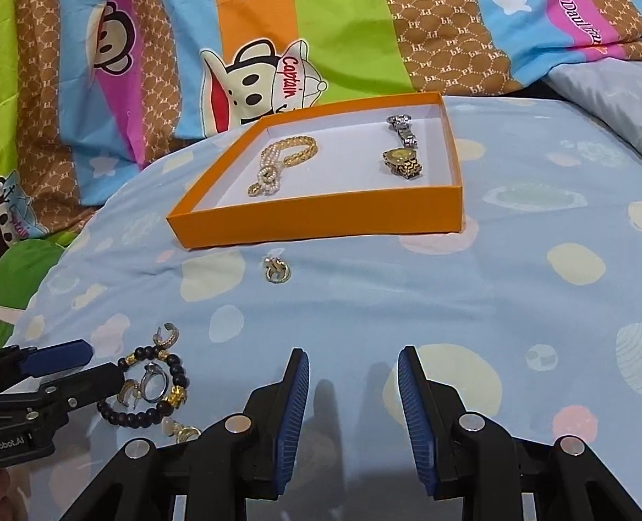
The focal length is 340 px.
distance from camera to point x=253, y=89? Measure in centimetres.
47.4 centimetres
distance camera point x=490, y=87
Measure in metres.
0.363 metres
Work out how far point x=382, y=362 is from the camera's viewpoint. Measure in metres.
0.142 metres
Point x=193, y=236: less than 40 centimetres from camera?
yes
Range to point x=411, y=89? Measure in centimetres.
41.9 centimetres
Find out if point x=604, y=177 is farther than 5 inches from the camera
yes
